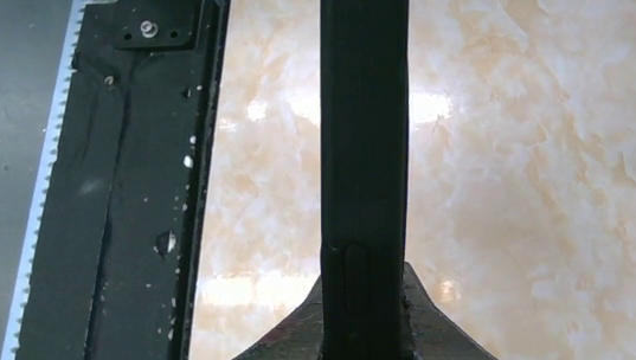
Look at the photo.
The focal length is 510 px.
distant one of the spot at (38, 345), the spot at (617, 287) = The spot at (38, 345).
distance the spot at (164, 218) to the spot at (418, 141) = 20.1cm.
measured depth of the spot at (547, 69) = 37.0cm.
